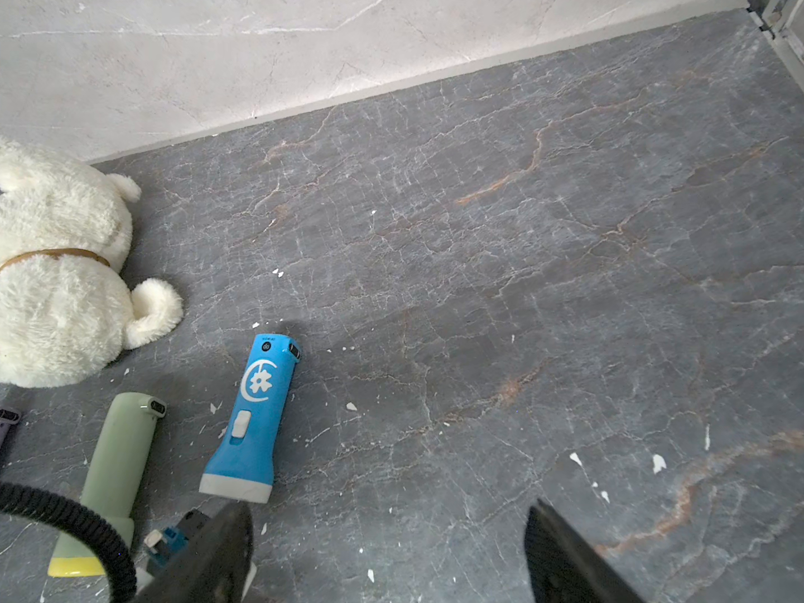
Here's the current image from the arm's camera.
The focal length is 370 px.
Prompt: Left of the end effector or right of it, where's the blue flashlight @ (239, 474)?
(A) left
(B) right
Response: (A) left

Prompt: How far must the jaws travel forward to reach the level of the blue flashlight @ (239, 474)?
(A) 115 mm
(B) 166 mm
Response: (A) 115 mm

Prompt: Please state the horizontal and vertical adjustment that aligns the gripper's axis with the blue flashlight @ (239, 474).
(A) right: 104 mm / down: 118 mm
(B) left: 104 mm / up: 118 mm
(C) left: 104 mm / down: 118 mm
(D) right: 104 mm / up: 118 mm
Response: (C) left: 104 mm / down: 118 mm

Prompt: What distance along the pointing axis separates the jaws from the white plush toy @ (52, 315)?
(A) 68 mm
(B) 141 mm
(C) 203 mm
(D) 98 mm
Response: (C) 203 mm

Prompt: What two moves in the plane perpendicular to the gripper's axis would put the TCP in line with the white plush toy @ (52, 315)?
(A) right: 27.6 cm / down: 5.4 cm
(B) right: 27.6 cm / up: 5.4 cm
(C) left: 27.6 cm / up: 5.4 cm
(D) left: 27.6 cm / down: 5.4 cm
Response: (D) left: 27.6 cm / down: 5.4 cm

